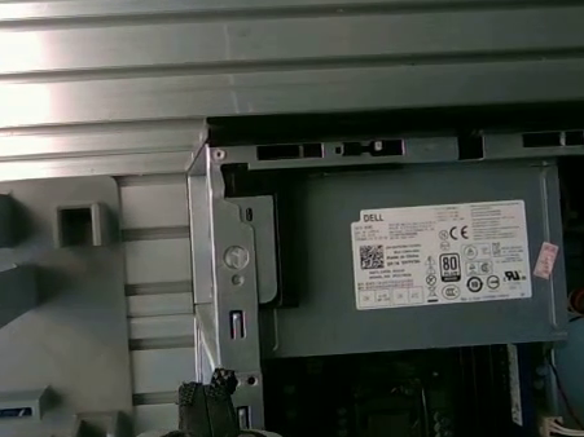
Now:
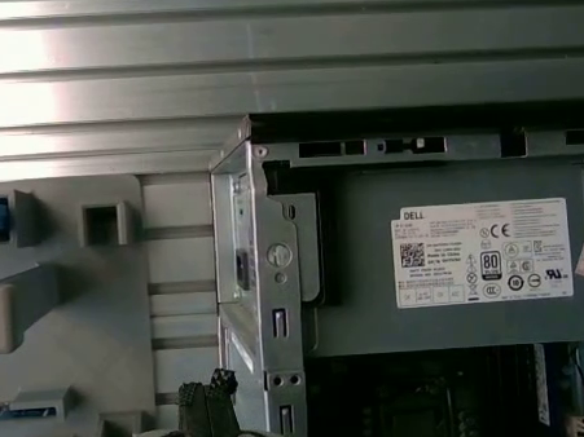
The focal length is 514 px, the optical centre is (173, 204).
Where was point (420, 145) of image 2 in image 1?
[378, 148]
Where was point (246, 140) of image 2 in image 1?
[205, 143]
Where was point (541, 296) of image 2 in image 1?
[500, 298]
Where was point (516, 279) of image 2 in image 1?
[474, 281]
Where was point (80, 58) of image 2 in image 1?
[62, 60]
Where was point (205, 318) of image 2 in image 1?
[182, 319]
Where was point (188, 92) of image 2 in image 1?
[165, 94]
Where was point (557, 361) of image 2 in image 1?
[530, 361]
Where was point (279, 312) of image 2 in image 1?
[236, 313]
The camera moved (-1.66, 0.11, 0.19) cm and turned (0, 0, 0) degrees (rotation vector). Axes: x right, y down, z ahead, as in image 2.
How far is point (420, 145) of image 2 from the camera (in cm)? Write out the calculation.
Match in image 1: (378, 148)
Lens distortion: small
Without the rotation = (378, 148) rotated by (0, 0, 0) degrees = (378, 148)
Disparity in x = 378 - 420 = -42 px
Pixels from centre = 378 - 173 = 205 px
Depth = (focal length * move right - pixels from centre * move ahead) / disparity = (514 * (-1.66) - 205 * 0.19) / (-42) = (-853.24 - 38.95) / (-42) = -892.19 / (-42) = 21.2 cm
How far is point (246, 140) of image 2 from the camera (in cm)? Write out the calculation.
Match in image 1: (205, 143)
Lens distortion: small
Without the rotation = (205, 143) rotated by (0, 0, 0) degrees = (205, 143)
Disparity in x = 205 - 246 = -41 px
Pixels from centre = 205 - 173 = 32 px
Depth = (focal length * move right - pixels from centre * move ahead) / disparity = (514 * (-1.66) - 32 * 0.19) / (-41) = (-853.24 - 6.08) / (-41) = -859.32 / (-41) = 21.0 cm
